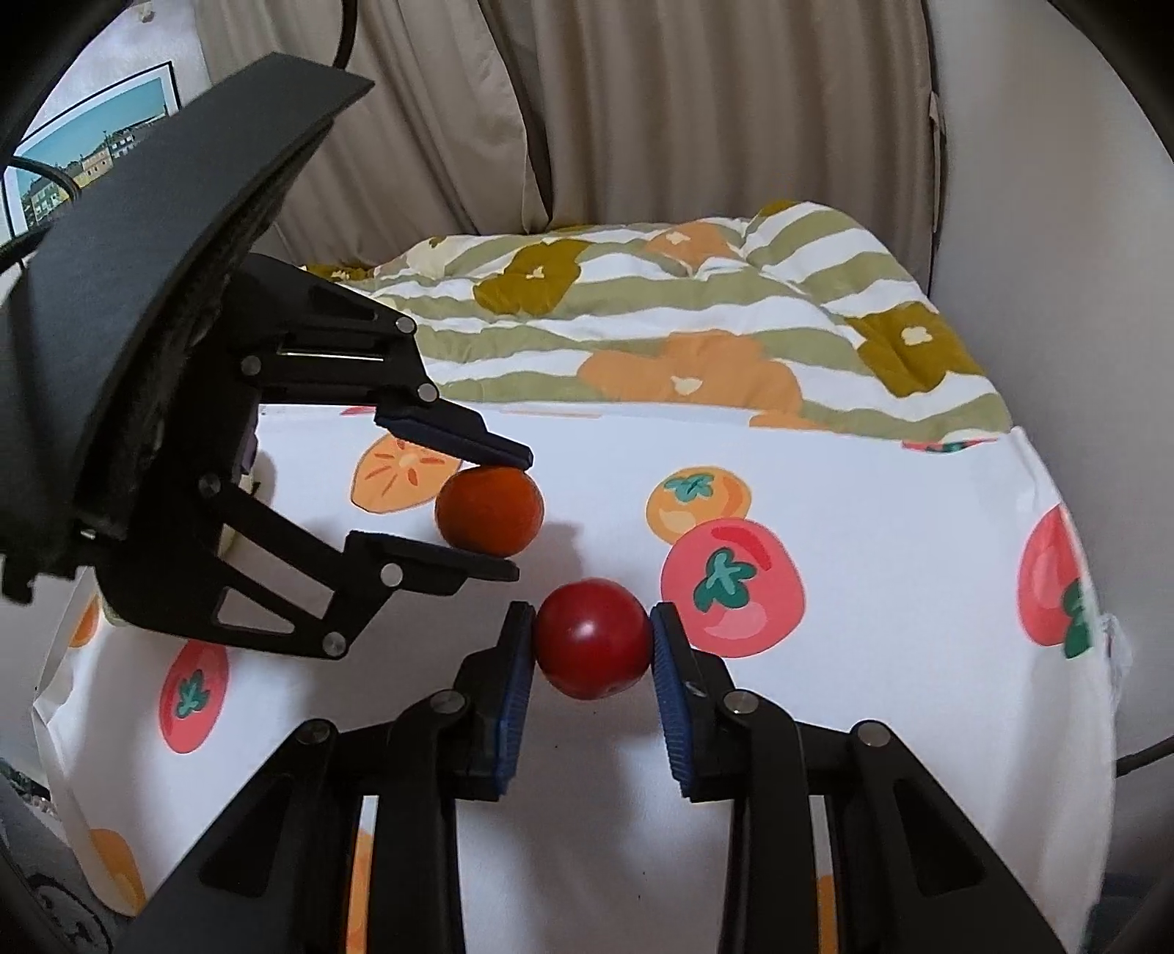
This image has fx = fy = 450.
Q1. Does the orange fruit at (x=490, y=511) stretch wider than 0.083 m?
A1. nope

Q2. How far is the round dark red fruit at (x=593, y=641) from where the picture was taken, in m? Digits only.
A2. 0.103

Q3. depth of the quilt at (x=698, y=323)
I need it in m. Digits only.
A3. 0.601

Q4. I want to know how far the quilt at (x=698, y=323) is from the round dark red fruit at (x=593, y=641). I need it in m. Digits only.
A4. 0.597

